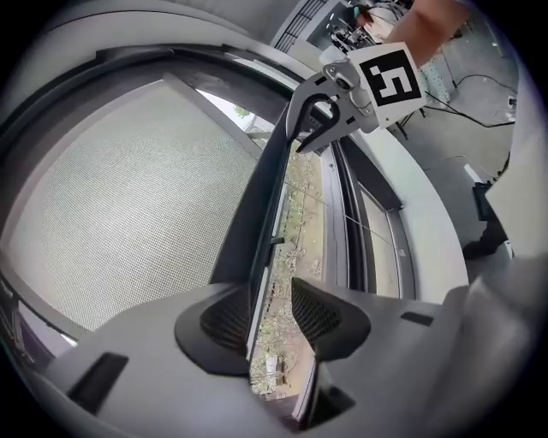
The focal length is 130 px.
The distance between the lens and the spot at (206,280) is 30.8 centimeters.
As the crow flies, the spot at (372,274) to the spot at (276,337) is 138.3 centimeters.
From the spot at (281,104) to the spot at (180,221) it is 50.4 centimeters.
Seen from the camera, the spot at (276,337) lies at a depth of 102.6 centimeters.
The spot at (227,193) and the spot at (206,280) sit about 27.7 centimeters from each other.
